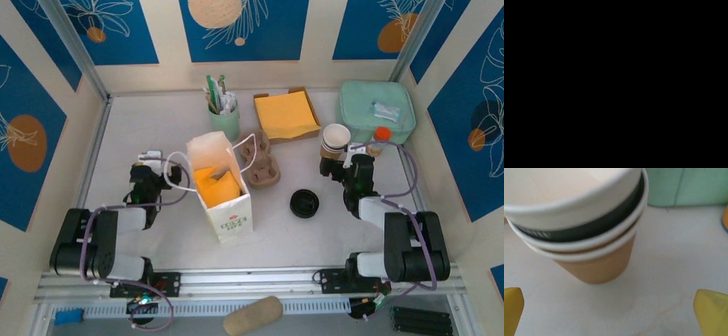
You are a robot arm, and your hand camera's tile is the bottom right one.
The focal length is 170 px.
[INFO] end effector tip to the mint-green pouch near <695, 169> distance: 15.3 cm
